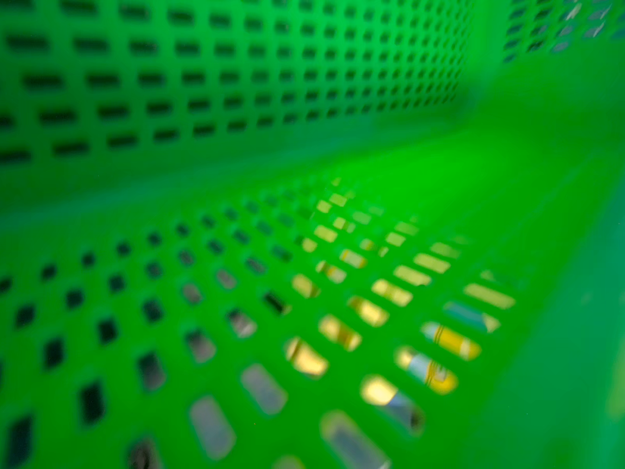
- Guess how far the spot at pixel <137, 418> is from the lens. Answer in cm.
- 5.5 cm
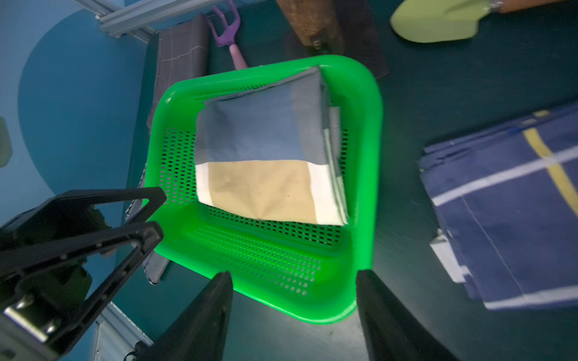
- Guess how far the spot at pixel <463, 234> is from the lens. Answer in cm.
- 22.8 cm
